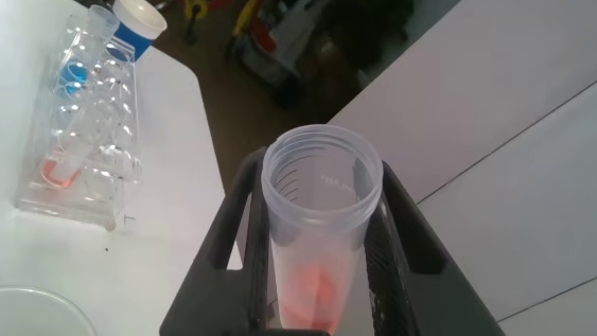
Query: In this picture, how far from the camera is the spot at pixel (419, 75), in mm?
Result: Somewhere near 1066 mm.
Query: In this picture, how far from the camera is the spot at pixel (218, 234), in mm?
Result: Somewhere near 91 mm.
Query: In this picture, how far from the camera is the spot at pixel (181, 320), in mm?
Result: Somewhere near 67 mm.
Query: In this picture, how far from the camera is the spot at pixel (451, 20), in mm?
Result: Somewhere near 1011 mm.
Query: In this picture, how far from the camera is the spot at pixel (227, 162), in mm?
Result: Somewhere near 2105 mm.
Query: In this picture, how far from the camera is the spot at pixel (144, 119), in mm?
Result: Somewhere near 494 mm.
